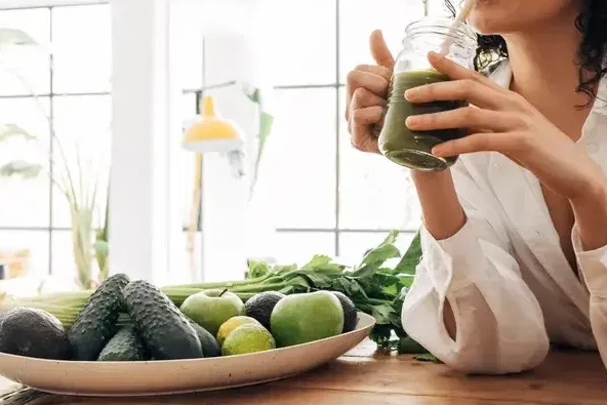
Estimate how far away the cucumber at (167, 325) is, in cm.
104.3
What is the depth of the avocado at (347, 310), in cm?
124.7
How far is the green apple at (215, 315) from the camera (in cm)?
120.3
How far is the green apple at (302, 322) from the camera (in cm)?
117.1
